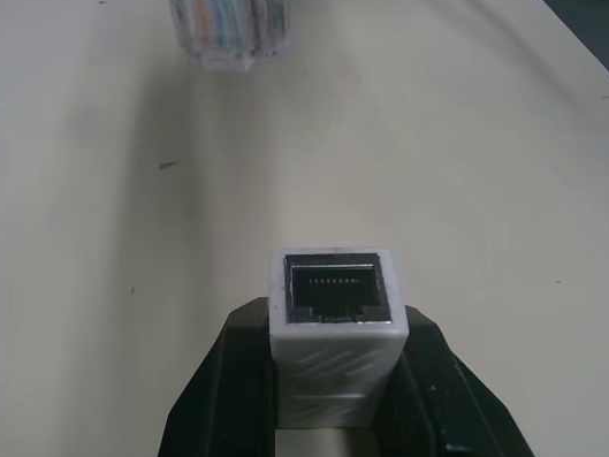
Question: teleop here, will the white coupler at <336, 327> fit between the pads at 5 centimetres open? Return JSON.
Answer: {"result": true}

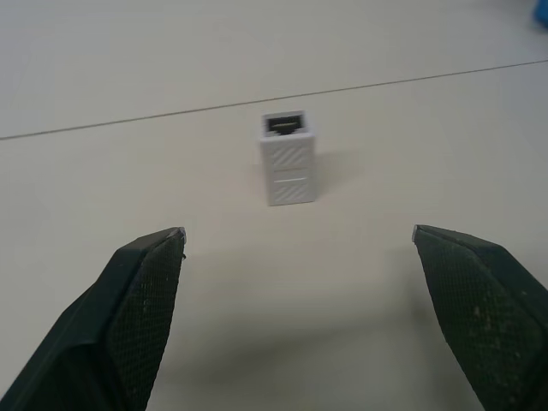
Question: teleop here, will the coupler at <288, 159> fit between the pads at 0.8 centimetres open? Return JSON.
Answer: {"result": false}

